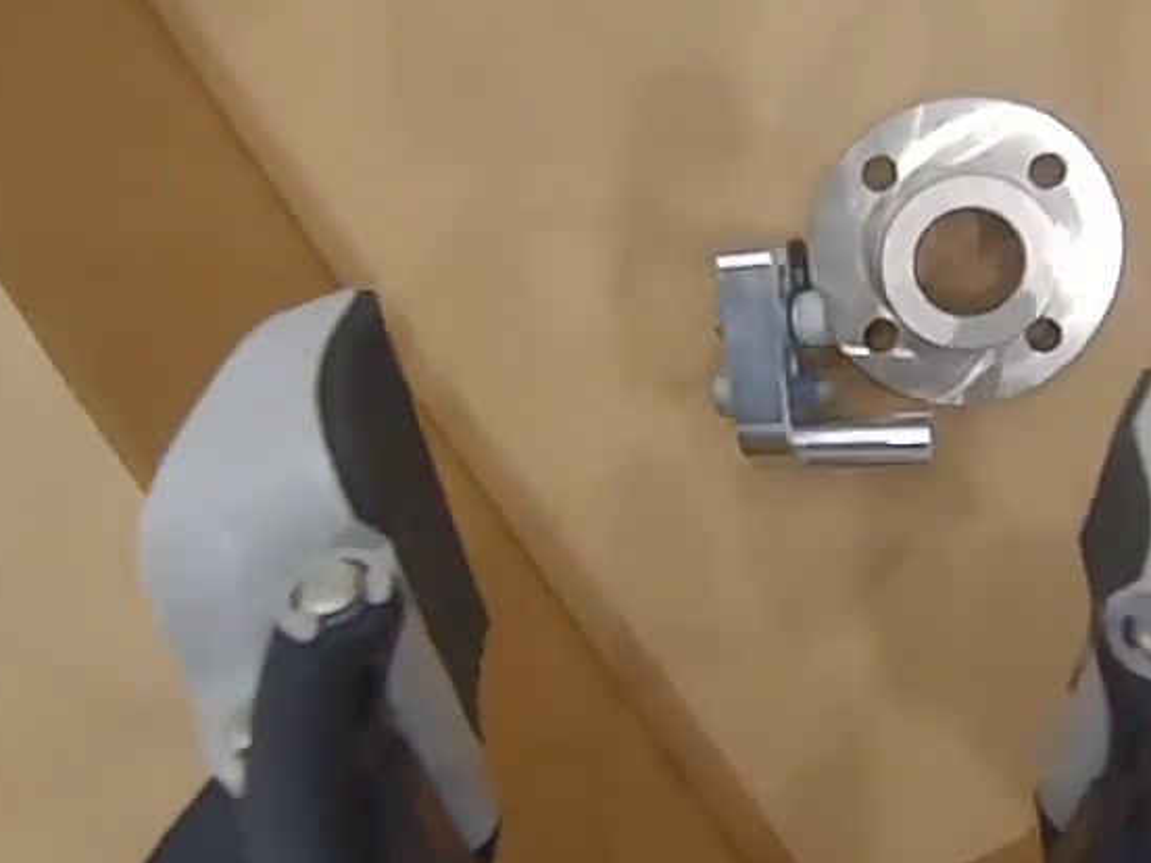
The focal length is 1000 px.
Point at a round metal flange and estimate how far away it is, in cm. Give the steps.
Location: (1001, 161)
Edges: (809, 269), (1123, 230)
Span in the image = sqrt((1123 - 809)^2 + (269 - 230)^2) = 316 px
True span ≈ 5.4 cm
Distance = focal length * true span / span in the image = 1000 * 5.4 / 316 = 17.1 cm
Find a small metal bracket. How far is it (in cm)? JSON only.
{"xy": [770, 390], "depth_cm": 18.1}
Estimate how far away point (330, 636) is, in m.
0.089
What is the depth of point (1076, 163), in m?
0.170
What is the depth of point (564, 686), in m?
0.191
